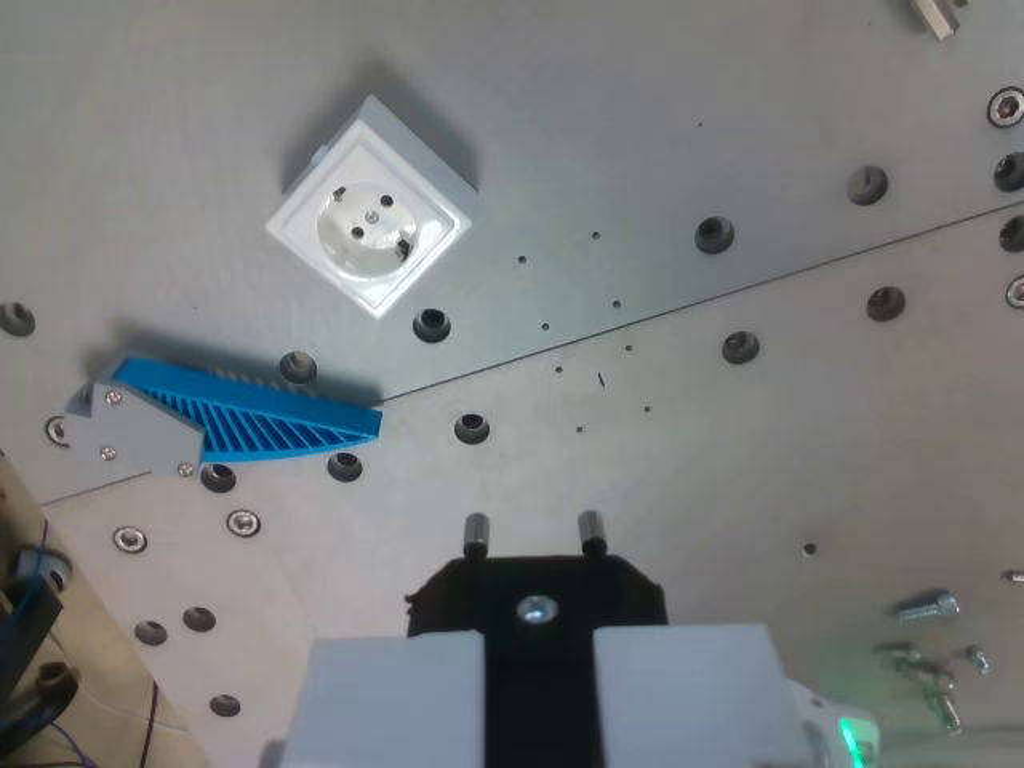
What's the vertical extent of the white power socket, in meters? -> approx. 0.051 meters
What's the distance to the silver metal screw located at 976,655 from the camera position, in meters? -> approx. 0.579 meters
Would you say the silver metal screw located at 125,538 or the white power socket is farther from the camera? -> the silver metal screw
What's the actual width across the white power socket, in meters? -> approx. 0.060 meters
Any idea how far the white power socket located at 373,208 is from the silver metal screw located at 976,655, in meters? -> approx. 0.431 meters
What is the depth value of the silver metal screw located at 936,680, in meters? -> approx. 0.580 meters
